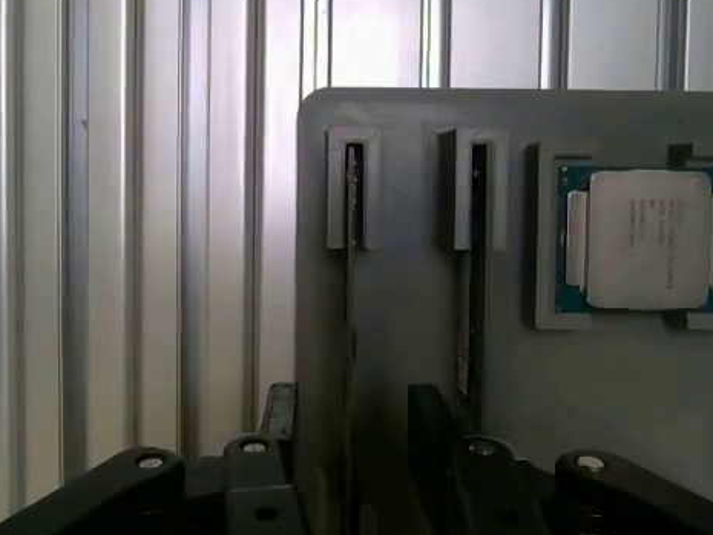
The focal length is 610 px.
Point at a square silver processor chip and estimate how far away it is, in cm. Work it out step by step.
Pixel: (649, 233)
Endpoints: (648, 170), (648, 310)
Size in the image = 310 − 170 = 140 px
Physical size ≈ 4.2 cm
Depth = focal length × physical size / size in the image = 610 × 4.2 / 140 = 18.3 cm
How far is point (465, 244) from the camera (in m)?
0.17
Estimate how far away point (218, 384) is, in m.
0.20
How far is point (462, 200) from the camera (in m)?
0.17
